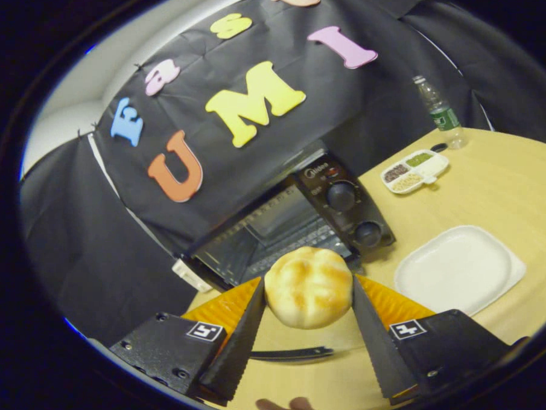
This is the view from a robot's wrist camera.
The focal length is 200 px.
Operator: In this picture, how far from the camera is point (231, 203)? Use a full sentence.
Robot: From where the picture was taken, point (231, 203) is about 83.1 centimetres away.
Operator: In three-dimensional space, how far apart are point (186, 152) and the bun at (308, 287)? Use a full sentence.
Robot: A straight line from point (186, 152) to the bun at (308, 287) would be 87.1 centimetres long.
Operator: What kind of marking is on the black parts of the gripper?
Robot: Black and white square tags
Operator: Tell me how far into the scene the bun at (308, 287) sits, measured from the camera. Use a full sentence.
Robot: The bun at (308, 287) lies at roughly 11.6 centimetres from the camera.
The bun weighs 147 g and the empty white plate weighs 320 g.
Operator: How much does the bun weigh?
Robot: The bun weighs 147 g.
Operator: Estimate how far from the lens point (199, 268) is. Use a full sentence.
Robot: Point (199, 268) is at a depth of 33.9 centimetres.
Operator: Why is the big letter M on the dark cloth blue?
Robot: The letter M is not blue; it is yellow.
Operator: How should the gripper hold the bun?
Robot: Squeeze it gently from both sides so it stays held without being crushed.
